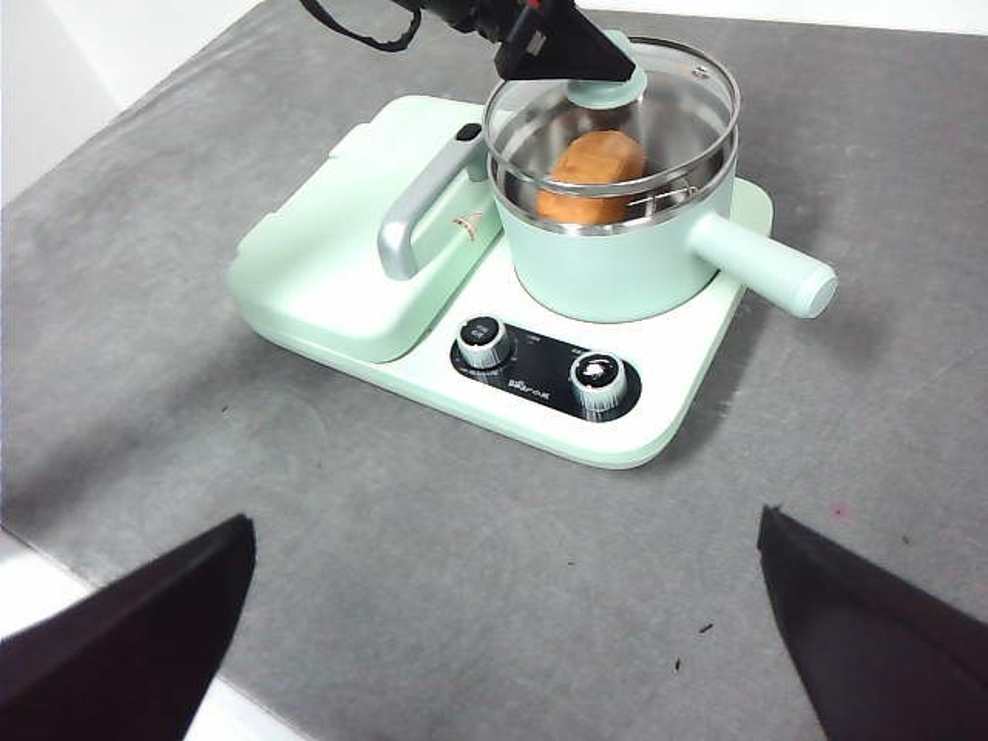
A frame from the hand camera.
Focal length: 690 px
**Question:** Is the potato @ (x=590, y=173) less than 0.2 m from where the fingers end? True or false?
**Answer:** false

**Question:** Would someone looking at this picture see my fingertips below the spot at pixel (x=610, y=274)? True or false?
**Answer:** true

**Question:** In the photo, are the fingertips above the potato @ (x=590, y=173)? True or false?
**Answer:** false

